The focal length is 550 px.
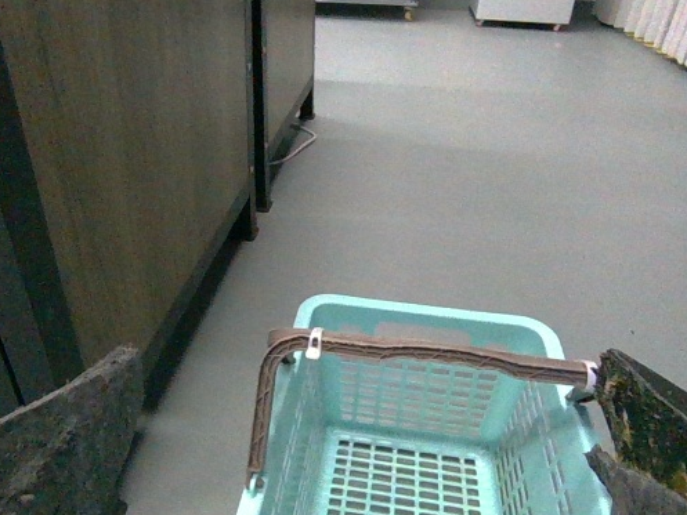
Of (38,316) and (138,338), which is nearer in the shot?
(38,316)

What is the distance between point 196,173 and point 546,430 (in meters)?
0.557

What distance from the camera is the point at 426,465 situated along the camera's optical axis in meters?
0.684

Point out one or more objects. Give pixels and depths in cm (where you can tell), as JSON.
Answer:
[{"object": "basket", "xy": [425, 314]}, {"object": "dark-framed wooden cabinet", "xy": [122, 118], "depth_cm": 54.2}]

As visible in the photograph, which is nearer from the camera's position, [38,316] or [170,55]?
[38,316]

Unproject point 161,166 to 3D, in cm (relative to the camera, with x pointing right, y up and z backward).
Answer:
(-21.9, 11.0, -65.0)

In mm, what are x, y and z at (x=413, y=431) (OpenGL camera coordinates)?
(88, -220, -705)

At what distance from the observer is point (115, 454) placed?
0.088m

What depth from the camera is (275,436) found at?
0.459 metres

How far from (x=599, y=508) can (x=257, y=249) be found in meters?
0.802

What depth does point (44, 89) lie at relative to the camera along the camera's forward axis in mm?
412

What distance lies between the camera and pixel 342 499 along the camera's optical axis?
0.642m

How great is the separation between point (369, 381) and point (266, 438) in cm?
25.9

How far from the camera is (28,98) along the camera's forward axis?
39.6cm

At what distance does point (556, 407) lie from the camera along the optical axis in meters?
0.538

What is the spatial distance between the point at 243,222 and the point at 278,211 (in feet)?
0.455

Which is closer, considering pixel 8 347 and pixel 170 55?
pixel 8 347

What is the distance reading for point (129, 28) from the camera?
1.756ft
